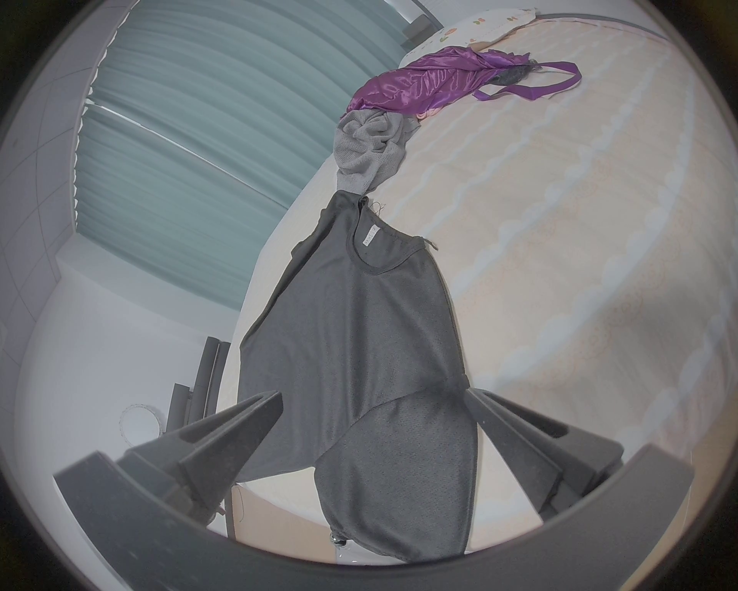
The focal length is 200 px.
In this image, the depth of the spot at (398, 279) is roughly 20.2 cm.
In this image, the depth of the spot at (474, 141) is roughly 19.7 cm.
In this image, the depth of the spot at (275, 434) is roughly 25.5 cm.
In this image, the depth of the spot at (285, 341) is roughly 35.0 cm.
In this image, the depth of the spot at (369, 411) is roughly 15.9 cm.
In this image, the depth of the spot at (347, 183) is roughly 37.0 cm.
